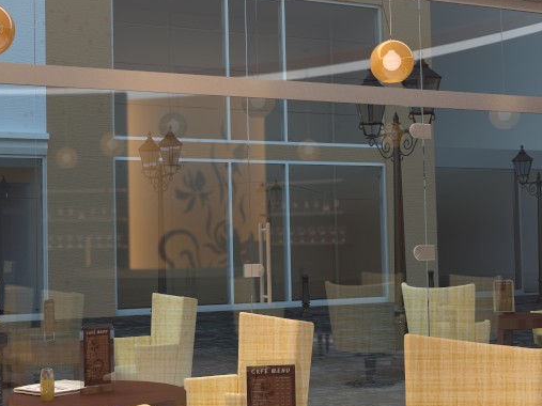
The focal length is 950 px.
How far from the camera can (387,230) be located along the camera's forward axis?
772cm

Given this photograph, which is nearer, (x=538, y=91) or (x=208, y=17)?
(x=208, y=17)

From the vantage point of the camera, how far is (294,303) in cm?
725

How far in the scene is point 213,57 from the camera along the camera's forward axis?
7.01 meters

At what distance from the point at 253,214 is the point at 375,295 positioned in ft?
4.16

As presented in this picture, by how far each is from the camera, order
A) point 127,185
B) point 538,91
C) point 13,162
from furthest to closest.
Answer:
point 538,91 > point 127,185 > point 13,162

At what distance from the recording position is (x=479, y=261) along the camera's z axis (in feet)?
26.8

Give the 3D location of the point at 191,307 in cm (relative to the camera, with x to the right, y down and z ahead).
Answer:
(-57, 75, 682)

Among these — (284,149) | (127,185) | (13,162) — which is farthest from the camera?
(284,149)

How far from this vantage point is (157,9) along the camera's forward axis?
6.80 metres

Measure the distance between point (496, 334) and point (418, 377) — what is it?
4544mm

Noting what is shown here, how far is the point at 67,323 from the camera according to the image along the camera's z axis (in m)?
6.35

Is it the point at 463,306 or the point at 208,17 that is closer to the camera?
the point at 208,17

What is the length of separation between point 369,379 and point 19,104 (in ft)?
11.3

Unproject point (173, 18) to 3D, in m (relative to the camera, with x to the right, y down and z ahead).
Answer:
(-0.71, -1.34, 6.86)

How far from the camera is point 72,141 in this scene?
6.42 meters

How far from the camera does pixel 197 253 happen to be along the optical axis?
6860 mm

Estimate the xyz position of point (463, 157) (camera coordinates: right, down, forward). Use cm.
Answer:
(161, -38, 815)

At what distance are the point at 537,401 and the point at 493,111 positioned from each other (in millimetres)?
5252

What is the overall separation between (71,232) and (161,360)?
1.13 meters

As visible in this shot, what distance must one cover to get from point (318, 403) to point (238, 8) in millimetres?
3063

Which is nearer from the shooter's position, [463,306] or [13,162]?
[13,162]

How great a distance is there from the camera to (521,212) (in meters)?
8.44
